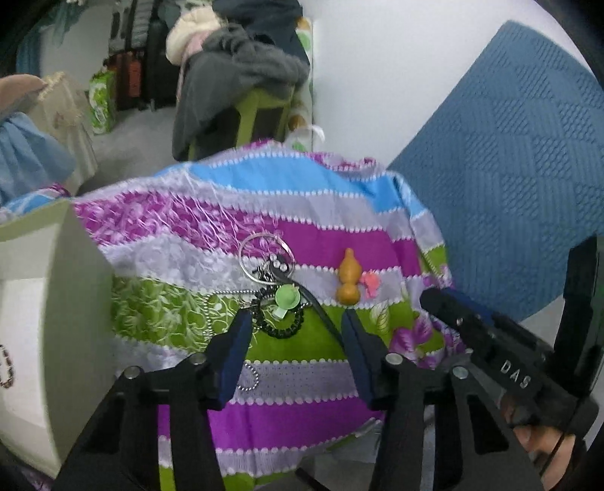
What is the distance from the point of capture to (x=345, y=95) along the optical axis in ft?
1.878

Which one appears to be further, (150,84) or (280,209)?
(150,84)

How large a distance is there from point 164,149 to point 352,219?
40.85 inches

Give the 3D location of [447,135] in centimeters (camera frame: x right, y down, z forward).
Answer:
(24.4, -19.2, 28.2)

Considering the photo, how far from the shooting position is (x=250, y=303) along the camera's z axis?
0.742 ft

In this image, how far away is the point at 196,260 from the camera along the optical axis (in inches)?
9.05

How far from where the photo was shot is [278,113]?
0.683m

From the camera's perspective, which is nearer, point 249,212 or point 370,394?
point 370,394

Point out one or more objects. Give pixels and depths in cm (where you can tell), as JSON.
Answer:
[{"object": "striped cloth", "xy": [302, 234], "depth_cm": 29.9}, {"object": "white box", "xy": [64, 302]}]

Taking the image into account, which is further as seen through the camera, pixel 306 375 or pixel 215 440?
pixel 306 375

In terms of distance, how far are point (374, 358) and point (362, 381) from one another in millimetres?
10

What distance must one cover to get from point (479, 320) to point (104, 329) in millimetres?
286

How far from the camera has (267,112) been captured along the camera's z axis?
61.6 cm

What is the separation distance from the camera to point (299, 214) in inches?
12.20

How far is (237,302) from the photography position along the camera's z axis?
0.225 metres

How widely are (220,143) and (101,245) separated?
678mm

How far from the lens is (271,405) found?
0.576 ft

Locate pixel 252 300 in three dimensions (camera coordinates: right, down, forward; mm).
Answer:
(-45, 47, 228)
